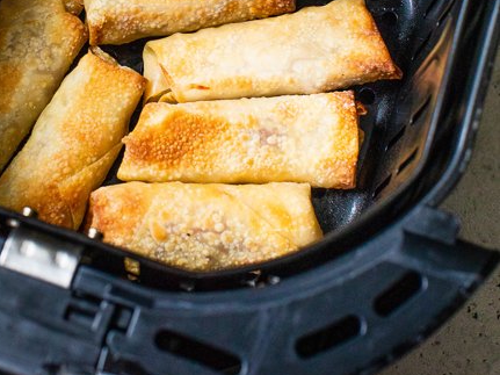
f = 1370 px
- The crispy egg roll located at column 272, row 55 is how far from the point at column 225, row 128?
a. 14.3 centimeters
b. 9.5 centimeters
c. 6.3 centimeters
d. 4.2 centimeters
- d
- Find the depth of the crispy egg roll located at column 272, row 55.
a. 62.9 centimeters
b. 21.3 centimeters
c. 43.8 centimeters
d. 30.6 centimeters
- a
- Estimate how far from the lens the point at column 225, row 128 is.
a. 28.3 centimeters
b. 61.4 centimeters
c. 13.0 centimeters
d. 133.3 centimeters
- b
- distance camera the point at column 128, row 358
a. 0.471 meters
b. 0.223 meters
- a
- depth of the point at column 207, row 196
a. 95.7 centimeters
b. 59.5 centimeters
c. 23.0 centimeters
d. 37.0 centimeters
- b
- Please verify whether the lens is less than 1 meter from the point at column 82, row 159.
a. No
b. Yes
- b
